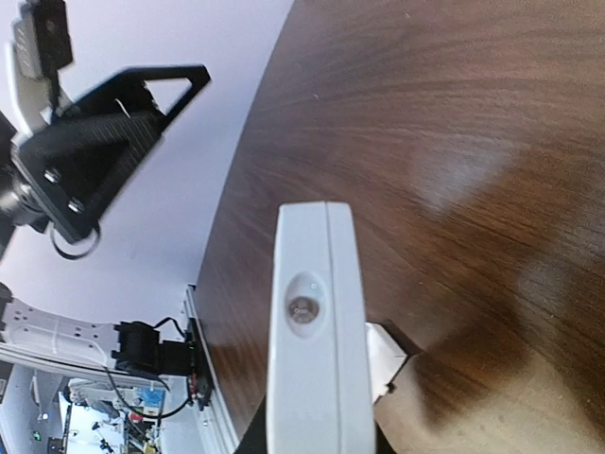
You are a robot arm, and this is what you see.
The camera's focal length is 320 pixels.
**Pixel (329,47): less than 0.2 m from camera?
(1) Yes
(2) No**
2

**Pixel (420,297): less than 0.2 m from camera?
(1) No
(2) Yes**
2

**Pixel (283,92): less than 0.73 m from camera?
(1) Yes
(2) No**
1

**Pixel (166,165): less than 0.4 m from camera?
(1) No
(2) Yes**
1

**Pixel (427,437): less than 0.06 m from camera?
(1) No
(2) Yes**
1

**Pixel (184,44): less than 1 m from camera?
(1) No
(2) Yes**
2

